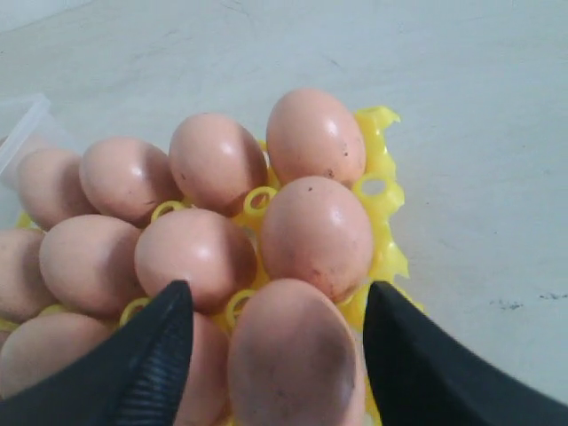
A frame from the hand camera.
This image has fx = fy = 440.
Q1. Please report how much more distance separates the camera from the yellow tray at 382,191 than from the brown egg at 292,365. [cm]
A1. Roughly 6.0 cm.

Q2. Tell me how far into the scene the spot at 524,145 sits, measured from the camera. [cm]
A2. Close to 21.2 cm.

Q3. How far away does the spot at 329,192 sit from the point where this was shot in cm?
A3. Roughly 15.1 cm.

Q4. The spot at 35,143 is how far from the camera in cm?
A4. I'd estimate 29.1 cm.

